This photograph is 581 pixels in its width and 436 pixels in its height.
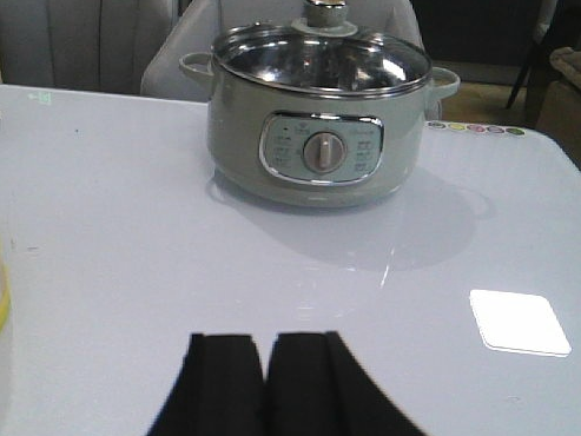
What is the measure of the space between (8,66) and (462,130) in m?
1.133

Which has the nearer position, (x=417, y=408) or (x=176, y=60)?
(x=417, y=408)

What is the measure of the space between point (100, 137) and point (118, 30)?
2.541 feet

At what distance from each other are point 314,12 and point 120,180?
0.279 meters

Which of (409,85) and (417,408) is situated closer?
(417,408)

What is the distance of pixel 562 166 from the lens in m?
0.782

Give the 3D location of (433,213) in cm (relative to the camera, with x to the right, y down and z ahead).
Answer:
(15.7, -0.5, 65.2)

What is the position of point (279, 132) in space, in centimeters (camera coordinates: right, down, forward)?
(-1.0, -8.2, 55.8)

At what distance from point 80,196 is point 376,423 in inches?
22.94

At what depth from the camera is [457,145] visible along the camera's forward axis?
0.811 m

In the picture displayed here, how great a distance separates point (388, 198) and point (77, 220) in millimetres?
341

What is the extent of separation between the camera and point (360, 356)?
455 millimetres

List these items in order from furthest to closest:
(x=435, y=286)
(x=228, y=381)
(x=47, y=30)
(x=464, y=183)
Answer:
(x=47, y=30) > (x=464, y=183) > (x=435, y=286) > (x=228, y=381)

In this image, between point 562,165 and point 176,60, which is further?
point 176,60

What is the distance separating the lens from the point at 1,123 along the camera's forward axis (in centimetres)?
74.6

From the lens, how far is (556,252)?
60.9 cm

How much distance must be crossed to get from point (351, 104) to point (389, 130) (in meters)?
0.054

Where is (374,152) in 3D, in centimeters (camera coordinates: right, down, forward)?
(8.2, -6.4, 57.5)

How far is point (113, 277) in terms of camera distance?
0.508m

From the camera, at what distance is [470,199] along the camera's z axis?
0.686 meters

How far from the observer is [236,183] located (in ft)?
2.029

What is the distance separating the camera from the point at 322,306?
19.72 inches

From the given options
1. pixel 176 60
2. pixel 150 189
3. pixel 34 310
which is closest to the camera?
pixel 34 310
